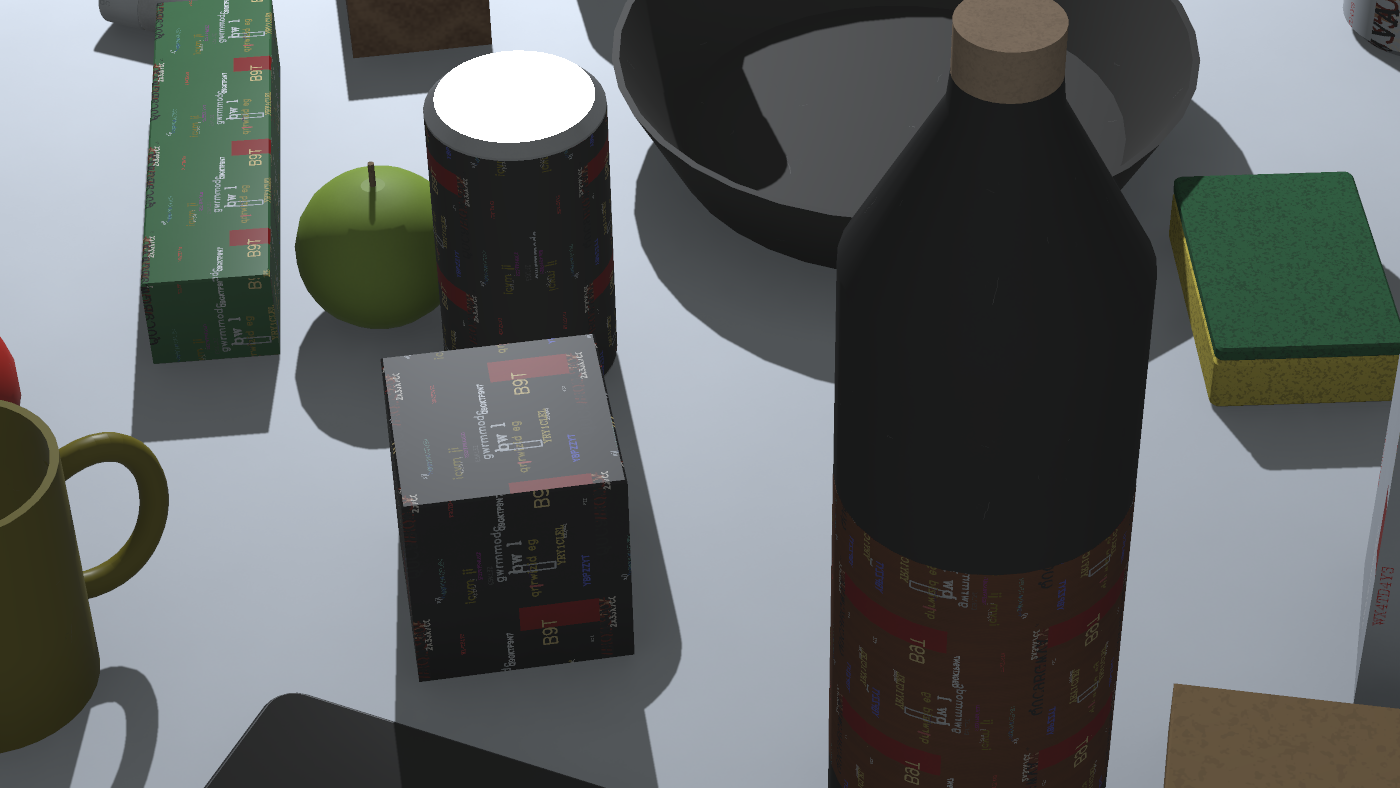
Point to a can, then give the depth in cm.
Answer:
(521,202), 110.4 cm

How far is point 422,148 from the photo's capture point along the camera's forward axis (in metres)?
1.300

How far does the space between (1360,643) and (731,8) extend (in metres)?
0.442

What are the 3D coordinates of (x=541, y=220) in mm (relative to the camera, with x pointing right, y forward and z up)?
(-57, 1110, 62)

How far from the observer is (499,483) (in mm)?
1016

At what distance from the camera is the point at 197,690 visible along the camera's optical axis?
1.059 m

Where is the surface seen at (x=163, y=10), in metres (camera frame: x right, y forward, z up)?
(-0.226, 1.312, 0.162)

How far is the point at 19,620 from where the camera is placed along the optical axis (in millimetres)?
1007

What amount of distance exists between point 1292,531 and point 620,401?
0.832 feet

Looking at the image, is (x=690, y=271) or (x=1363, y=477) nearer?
(x=1363, y=477)

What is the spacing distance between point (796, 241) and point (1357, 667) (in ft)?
0.965

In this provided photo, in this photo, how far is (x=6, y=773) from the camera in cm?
103.1

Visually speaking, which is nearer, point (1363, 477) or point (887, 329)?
point (887, 329)

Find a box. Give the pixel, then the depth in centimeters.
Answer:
(510, 507), 101.5 centimeters

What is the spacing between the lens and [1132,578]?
1094 millimetres

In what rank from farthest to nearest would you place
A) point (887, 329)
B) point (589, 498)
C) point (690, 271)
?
1. point (690, 271)
2. point (589, 498)
3. point (887, 329)

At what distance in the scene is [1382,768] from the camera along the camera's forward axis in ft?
3.251

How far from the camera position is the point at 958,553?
0.868 m

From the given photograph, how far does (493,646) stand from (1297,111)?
46.0cm
